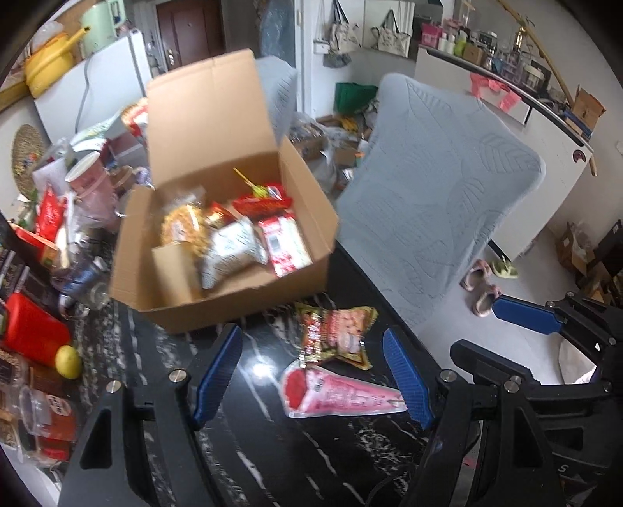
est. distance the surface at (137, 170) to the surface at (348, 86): 192.6cm
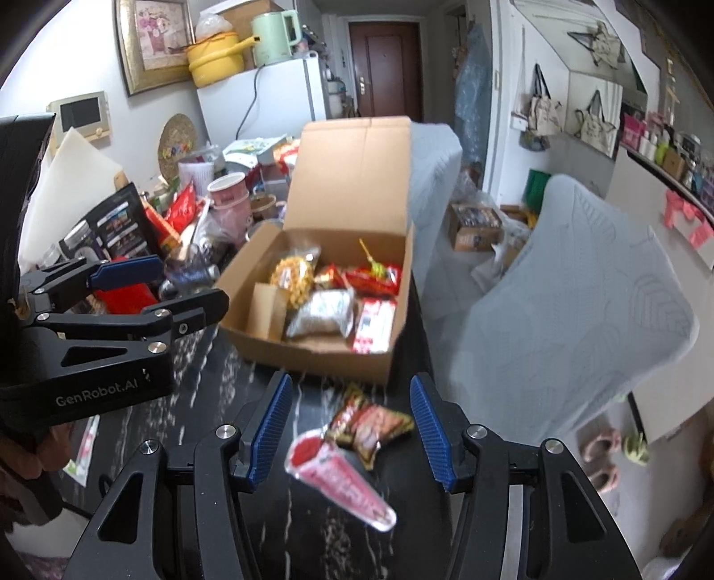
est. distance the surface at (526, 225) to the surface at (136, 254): 222.3cm
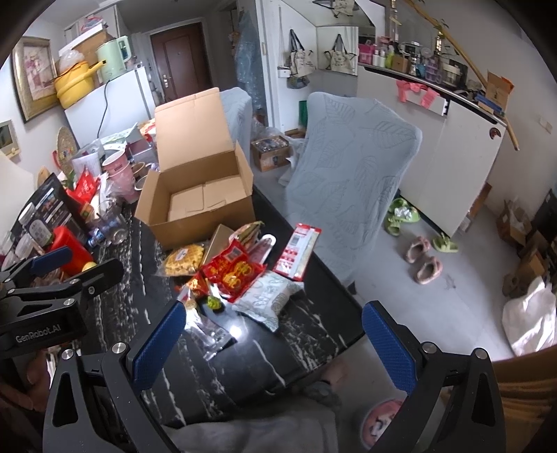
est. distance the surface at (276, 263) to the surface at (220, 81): 361.3cm
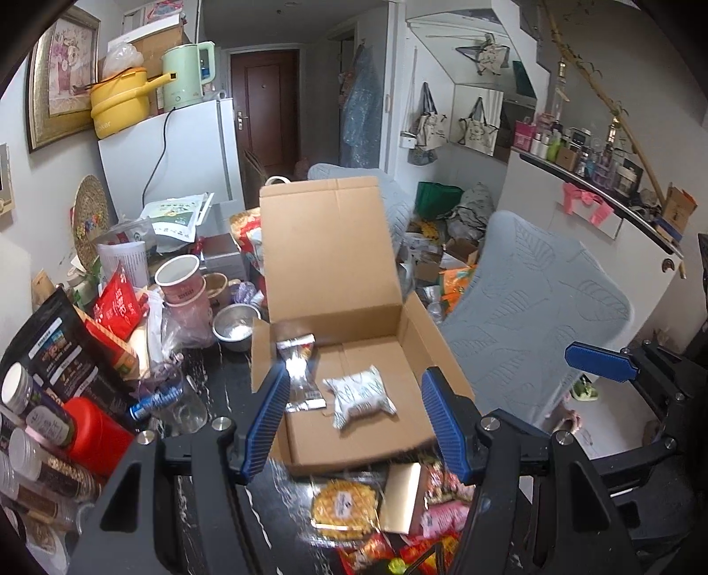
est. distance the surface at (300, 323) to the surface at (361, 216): 22.0cm
